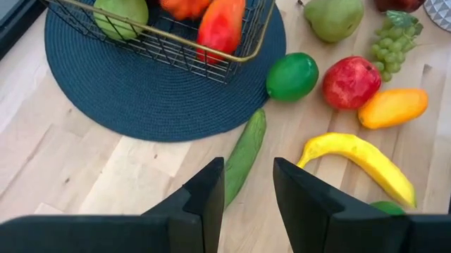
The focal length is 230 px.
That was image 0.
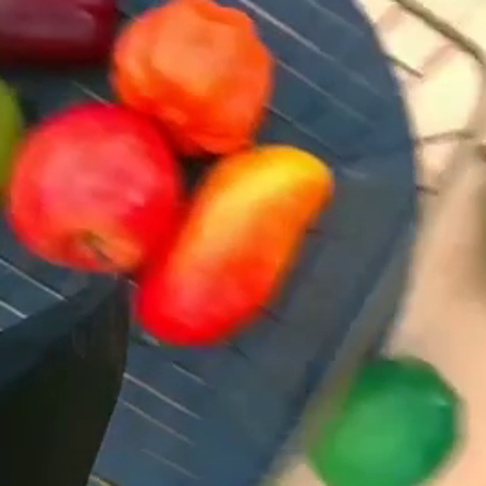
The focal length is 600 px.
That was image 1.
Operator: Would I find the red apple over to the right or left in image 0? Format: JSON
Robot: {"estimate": "right"}
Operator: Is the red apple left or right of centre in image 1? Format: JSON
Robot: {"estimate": "left"}
